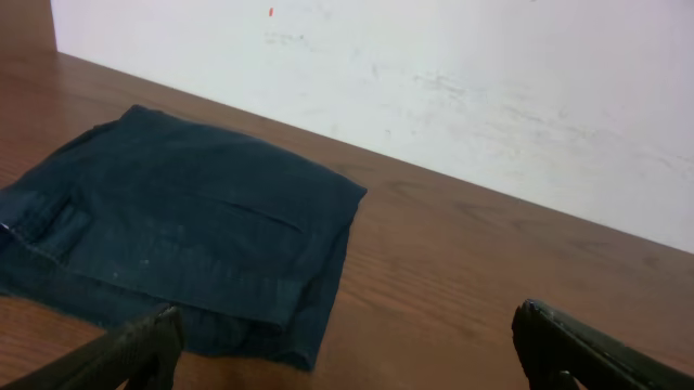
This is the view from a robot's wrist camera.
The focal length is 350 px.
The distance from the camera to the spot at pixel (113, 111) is 48.1 centimeters.
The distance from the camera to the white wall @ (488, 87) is 53.7 centimeters.
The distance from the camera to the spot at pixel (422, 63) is 53.0 centimeters.
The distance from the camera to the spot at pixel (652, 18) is 47.1 centimeters.
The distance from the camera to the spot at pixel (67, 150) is 31.4 centimeters.
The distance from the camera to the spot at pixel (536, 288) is 41.8 centimeters.
